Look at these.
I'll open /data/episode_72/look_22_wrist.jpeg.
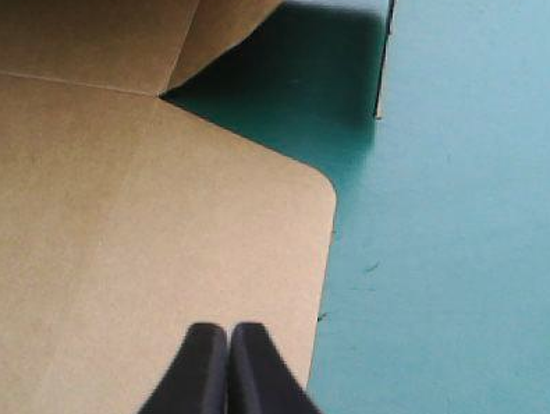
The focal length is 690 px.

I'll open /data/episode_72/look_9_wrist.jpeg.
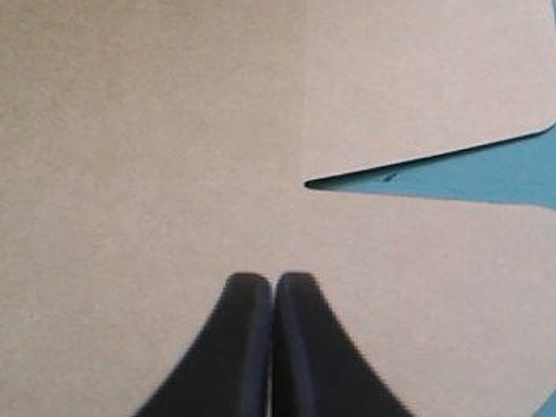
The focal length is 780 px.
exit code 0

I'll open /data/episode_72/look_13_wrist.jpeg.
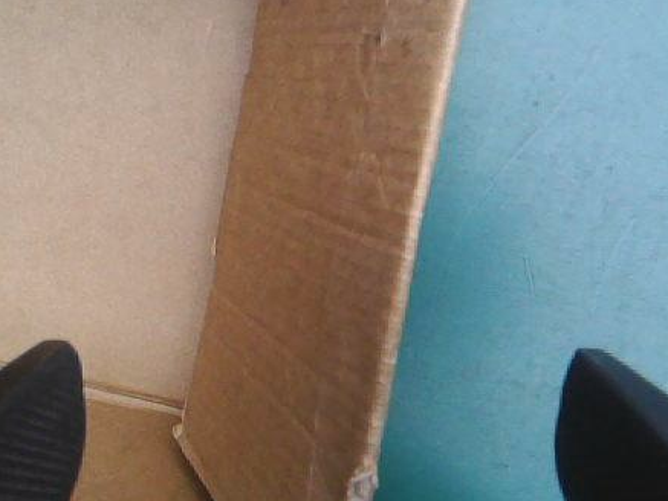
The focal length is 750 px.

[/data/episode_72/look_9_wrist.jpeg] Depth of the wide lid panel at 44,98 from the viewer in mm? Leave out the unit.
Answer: 273
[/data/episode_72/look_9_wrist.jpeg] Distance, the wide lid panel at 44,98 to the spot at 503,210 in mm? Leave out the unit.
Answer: 163
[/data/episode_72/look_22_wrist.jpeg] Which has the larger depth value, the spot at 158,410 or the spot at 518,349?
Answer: spot at 518,349
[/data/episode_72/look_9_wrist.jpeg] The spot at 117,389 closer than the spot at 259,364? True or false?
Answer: false
